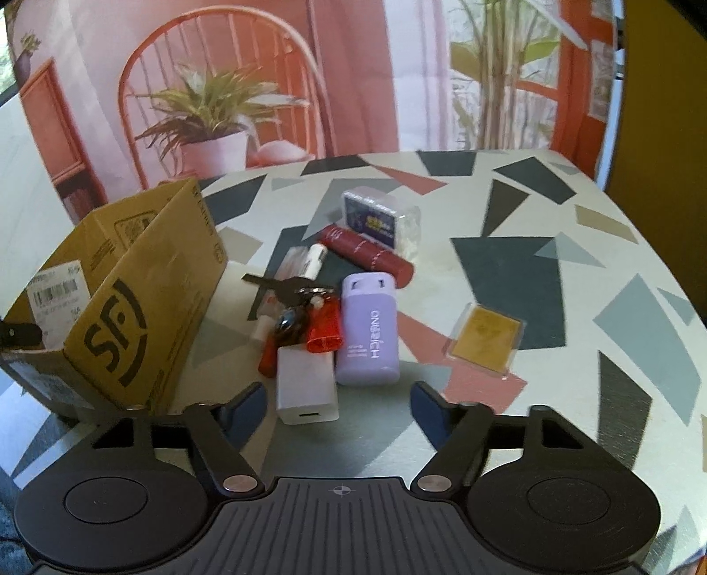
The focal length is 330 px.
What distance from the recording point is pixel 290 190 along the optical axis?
0.46 metres

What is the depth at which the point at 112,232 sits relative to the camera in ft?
1.01

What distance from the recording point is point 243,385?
22.9 centimetres

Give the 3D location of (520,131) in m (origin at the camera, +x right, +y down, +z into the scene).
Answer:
(0.322, -0.312, 0.455)

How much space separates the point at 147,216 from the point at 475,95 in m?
0.51

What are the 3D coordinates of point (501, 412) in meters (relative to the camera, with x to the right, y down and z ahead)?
(0.104, 0.065, 0.183)

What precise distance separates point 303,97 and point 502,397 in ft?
1.69

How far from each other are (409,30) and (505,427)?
0.54 metres

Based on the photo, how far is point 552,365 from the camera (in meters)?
0.20

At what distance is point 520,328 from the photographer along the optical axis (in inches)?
8.83

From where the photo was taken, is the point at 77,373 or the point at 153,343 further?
the point at 153,343

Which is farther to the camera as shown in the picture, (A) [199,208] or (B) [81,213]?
(B) [81,213]

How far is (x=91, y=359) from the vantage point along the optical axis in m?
0.15

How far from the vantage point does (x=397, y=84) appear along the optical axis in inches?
17.03

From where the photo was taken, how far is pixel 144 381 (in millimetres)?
189

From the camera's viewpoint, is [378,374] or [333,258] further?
[333,258]

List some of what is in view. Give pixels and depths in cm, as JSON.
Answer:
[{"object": "white charger", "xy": [306, 384], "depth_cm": 19.7}]

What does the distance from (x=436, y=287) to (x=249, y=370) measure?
6.51 inches
